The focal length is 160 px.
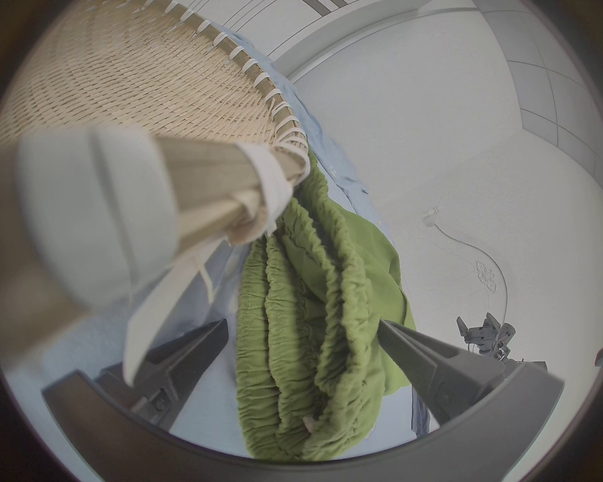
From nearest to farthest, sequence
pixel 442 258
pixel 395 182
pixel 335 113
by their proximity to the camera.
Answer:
pixel 442 258
pixel 335 113
pixel 395 182

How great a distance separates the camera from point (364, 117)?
45.93 inches

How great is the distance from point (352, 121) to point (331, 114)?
0.637 ft

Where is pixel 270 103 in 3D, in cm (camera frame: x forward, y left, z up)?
(11.4, 2.6, 12.0)

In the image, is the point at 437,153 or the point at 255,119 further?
the point at 437,153

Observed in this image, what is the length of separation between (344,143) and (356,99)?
421mm

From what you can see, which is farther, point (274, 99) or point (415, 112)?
point (415, 112)

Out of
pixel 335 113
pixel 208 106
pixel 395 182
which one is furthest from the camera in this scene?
pixel 395 182

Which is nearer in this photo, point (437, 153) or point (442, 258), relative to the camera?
point (442, 258)

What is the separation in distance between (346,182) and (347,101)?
1123mm

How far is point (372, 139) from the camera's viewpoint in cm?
128.4

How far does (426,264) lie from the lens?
0.959m

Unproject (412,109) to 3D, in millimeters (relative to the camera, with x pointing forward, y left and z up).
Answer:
(1020, -994, 1186)

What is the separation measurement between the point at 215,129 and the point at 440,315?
1193mm

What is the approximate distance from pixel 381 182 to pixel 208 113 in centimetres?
179.8

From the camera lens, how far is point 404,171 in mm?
1441

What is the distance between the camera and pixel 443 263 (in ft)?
2.861

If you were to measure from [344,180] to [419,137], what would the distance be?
137.9cm

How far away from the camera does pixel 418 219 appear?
1221 mm

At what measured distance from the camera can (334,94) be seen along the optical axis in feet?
3.498

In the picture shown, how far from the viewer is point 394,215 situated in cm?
149.9

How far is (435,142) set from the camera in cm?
116.7

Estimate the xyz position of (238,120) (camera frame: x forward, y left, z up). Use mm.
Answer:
(118, 55, 106)
